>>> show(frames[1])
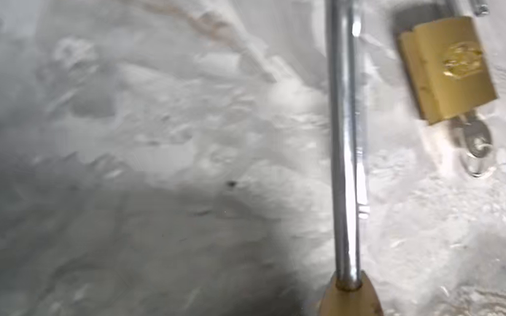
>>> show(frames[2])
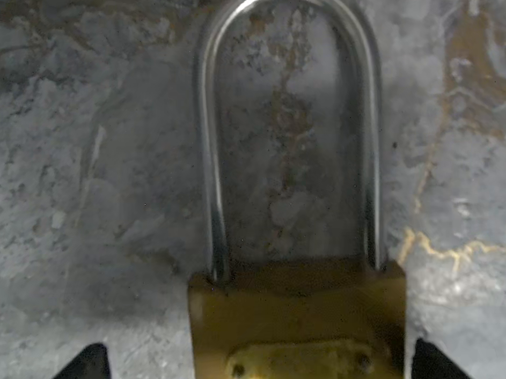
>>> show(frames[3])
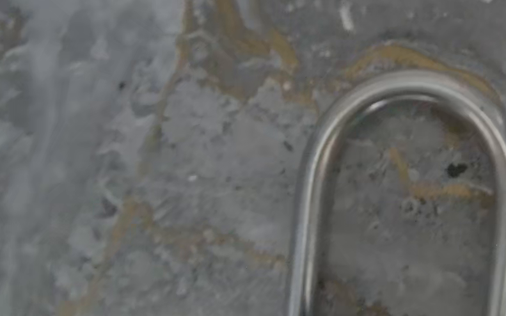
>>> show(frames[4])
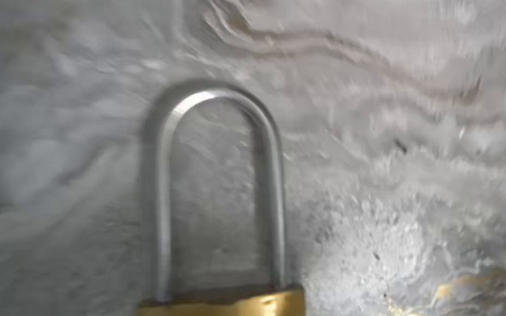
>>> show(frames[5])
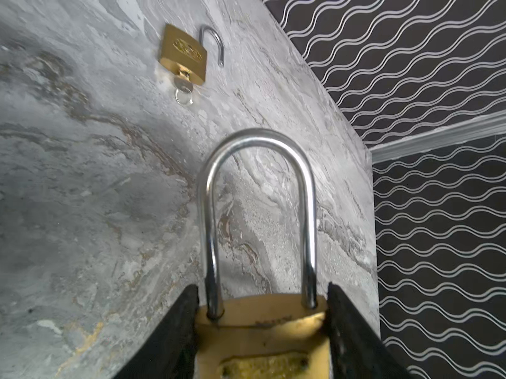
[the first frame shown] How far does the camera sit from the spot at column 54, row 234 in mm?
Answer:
Roughly 113 mm from the viewpoint.
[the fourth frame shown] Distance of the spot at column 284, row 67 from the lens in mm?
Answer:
Close to 153 mm.
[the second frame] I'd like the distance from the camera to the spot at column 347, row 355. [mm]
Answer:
Around 93 mm.
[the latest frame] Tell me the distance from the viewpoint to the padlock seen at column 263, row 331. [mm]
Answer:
72 mm, roughly.
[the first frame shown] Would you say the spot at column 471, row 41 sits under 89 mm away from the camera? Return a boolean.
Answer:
false
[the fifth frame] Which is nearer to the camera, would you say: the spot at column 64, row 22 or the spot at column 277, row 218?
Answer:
Should be the spot at column 64, row 22.
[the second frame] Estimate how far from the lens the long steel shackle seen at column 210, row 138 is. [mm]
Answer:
Looks like 98 mm.
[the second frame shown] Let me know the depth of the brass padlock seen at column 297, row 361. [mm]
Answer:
Around 94 mm.
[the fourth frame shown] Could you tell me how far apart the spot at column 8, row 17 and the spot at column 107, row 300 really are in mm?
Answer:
104 mm
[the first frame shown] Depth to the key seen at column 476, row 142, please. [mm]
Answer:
The key seen at column 476, row 142 sits about 181 mm away.
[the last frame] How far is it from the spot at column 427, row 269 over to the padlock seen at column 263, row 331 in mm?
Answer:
Approximately 620 mm.
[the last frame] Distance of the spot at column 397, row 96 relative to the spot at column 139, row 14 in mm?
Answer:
575 mm or so.
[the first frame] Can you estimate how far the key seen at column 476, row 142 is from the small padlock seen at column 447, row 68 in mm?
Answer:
Roughly 45 mm.
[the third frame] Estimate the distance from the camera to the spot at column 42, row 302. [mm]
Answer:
That's 113 mm.
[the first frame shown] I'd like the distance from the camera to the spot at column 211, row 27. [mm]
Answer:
It's roughly 138 mm from the lens.
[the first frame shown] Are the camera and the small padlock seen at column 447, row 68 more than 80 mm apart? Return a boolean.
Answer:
true
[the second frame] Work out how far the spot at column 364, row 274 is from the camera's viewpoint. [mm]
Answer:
96 mm.
